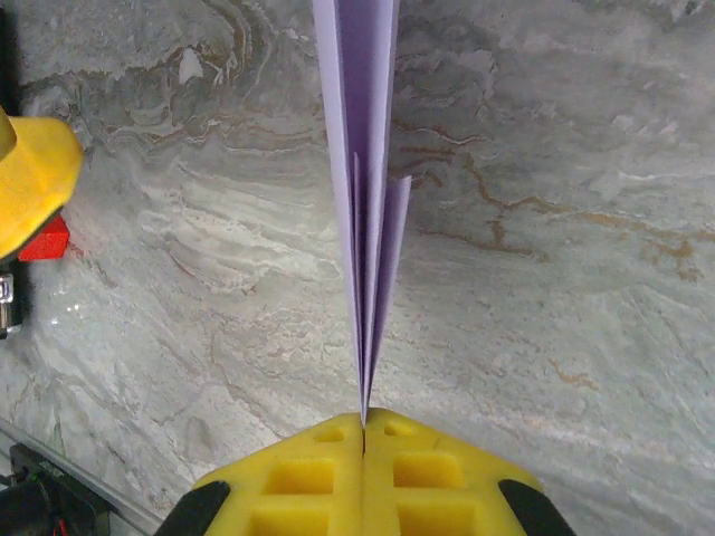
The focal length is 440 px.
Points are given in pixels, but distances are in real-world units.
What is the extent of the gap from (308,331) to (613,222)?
133 mm

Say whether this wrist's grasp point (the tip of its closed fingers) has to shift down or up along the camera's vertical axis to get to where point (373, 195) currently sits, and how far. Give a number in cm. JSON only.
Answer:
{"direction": "up", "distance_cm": 4.9}

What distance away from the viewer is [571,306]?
0.138 metres

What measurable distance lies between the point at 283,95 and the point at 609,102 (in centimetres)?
13.4

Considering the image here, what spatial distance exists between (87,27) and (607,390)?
371 mm

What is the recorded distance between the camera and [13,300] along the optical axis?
396 millimetres

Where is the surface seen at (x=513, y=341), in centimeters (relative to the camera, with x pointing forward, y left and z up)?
(15.0, -5.3, -2.5)

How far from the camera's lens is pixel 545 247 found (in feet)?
0.462

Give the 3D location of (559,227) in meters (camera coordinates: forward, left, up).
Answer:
(0.138, -0.063, 0.013)

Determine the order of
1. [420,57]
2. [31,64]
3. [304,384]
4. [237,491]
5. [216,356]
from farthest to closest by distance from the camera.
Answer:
[31,64] → [216,356] → [304,384] → [420,57] → [237,491]

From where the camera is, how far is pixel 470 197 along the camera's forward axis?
0.154 meters

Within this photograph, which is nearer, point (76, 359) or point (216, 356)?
point (216, 356)

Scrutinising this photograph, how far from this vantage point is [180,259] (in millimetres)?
261

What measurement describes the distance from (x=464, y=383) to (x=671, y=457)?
0.212ft

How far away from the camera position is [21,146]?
0.155 m

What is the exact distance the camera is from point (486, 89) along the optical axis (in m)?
0.146

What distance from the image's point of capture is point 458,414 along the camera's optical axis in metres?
0.165

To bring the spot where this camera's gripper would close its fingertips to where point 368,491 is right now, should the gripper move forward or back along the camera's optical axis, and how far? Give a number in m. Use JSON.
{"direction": "back", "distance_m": 0.032}

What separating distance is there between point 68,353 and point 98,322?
7.2 centimetres

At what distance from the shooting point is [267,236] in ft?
0.705

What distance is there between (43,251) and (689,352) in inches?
16.06

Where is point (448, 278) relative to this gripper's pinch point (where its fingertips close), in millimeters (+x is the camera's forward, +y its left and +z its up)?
(68, -32, 32)

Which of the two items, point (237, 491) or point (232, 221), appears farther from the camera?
point (232, 221)

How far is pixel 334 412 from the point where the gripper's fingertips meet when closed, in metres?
0.113

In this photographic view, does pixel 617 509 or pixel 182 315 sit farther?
pixel 182 315

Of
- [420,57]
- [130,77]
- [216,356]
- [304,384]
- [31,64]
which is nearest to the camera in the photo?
[420,57]

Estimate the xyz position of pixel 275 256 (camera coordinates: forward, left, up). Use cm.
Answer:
(21.3, 4.1, 0.6)
